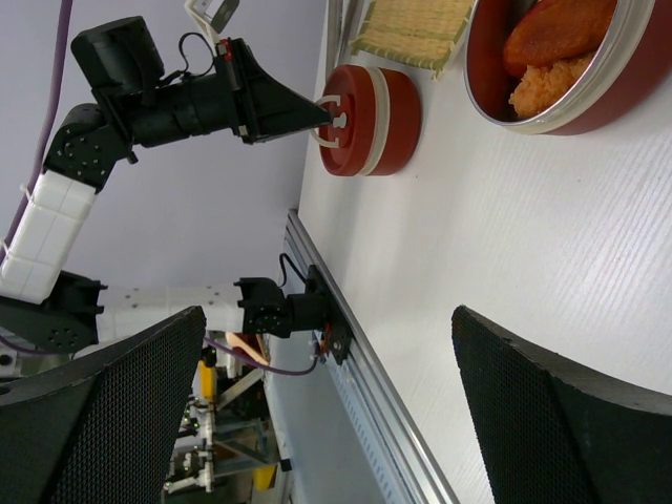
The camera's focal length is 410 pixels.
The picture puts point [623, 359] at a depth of twenty-four centimetres.
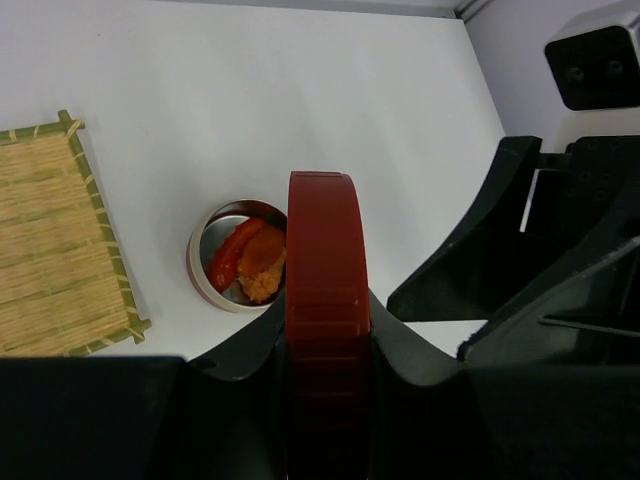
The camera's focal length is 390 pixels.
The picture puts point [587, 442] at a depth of three centimetres.
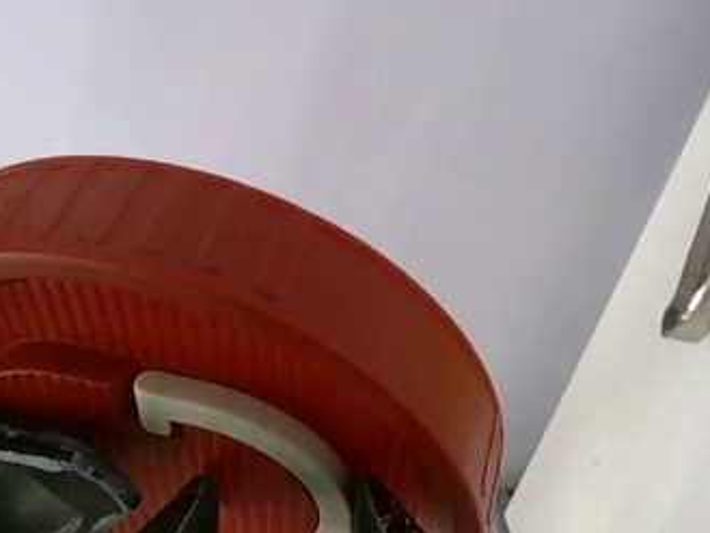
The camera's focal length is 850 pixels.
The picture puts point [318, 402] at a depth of twelve centimetres.
